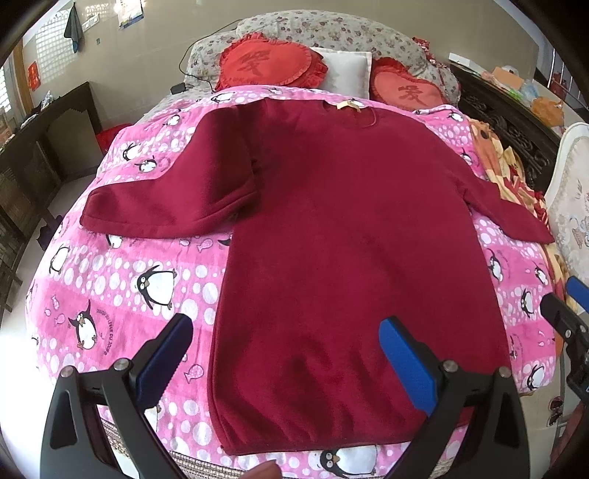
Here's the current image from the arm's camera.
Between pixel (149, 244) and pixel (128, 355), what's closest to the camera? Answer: pixel (128, 355)
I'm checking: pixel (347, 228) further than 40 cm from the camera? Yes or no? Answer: no
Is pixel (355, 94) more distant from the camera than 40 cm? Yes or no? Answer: yes
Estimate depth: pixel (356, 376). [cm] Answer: 15.9 cm
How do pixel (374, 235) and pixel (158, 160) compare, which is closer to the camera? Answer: pixel (374, 235)
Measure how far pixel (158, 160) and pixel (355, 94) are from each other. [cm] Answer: 74.3 cm
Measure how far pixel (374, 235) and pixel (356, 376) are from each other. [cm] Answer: 15.6 cm
